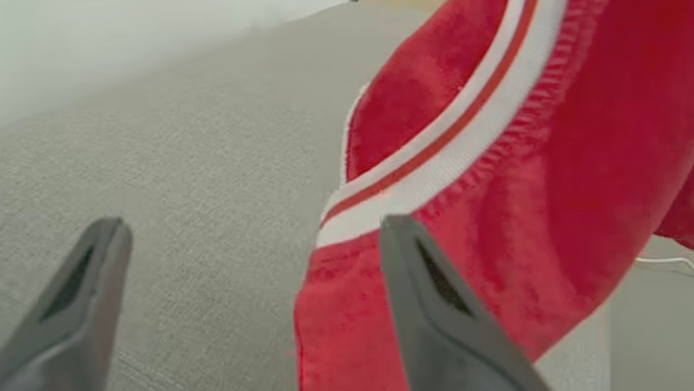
- Of the surface at (226, 110) and the surface at (101, 250), which sits deeper in the scene?
- The surface at (226, 110)
- Is the distance from the camera to the surface at (278, 218) smaller than the distance from the camera to the surface at (651, 15)? Reply YES or NO.
- NO
- Give the depth of the surface at (223, 3) relative to the camera.
- Approximately 1031 mm
